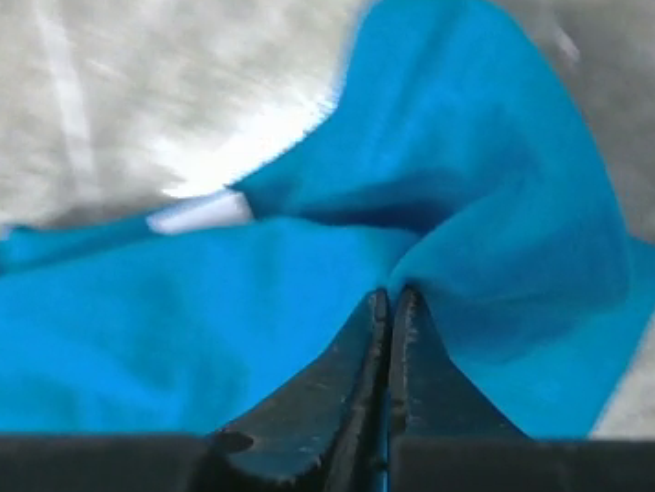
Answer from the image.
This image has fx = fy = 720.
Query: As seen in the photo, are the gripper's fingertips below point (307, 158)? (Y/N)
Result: Y
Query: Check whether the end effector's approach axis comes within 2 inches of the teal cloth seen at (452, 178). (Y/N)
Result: Y
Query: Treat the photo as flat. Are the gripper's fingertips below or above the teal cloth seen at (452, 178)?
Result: below
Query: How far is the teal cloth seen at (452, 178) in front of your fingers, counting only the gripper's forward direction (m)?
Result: 0.049
